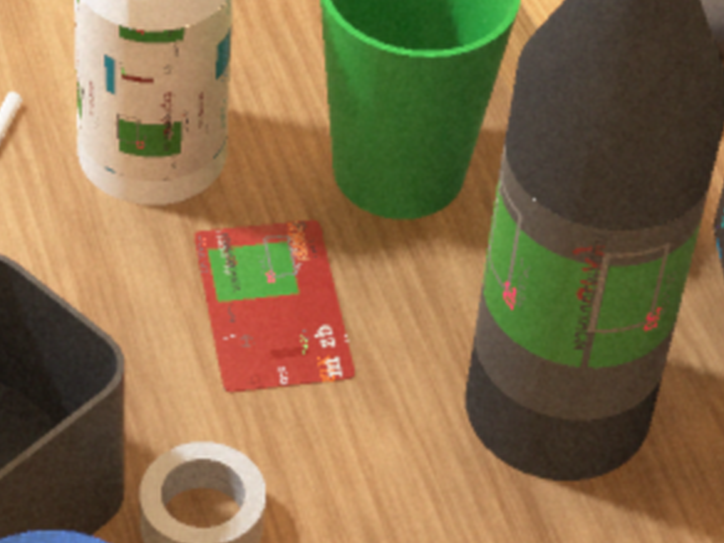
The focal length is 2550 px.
3D dist the bottle at (603, 177) to the card at (273, 306):
22 cm
the point at (464, 214) observed depth:
110 cm
the bottle at (603, 177) distance from viewpoint:
88 cm
greater camera distance (the card at (273, 306), the point at (693, 207)):
the card at (273, 306)
more distant: the point at (551, 241) or the point at (715, 221):
the point at (715, 221)
